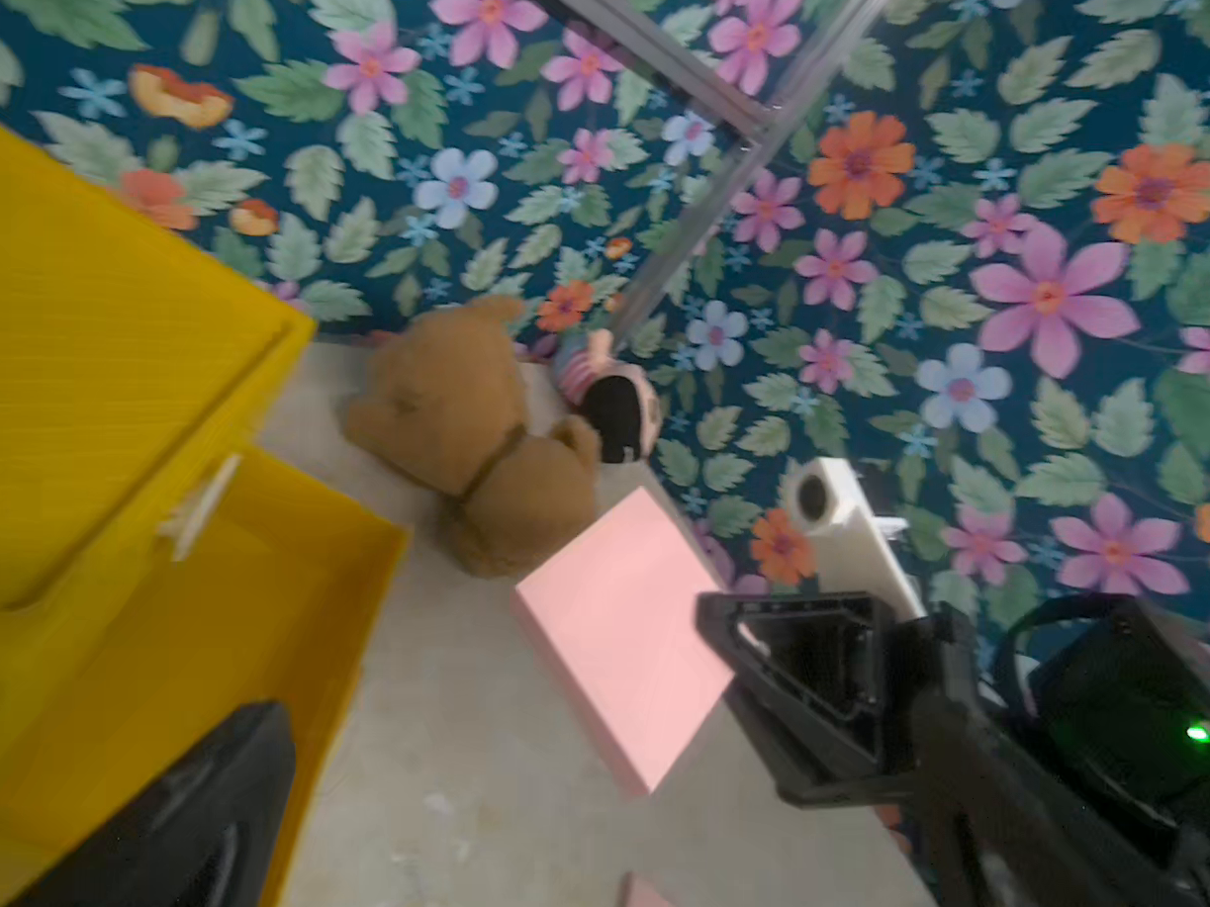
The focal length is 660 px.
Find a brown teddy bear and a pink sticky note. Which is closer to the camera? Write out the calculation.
Brown teddy bear: at (436, 418), depth ≈ 54.8 cm
Pink sticky note: at (607, 604), depth ≈ 24.1 cm
Comparison: 24.1 < 54.8
Closer: pink sticky note
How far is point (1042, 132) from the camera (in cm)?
68.2
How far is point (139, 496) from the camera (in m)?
0.210
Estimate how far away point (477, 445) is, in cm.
55.3
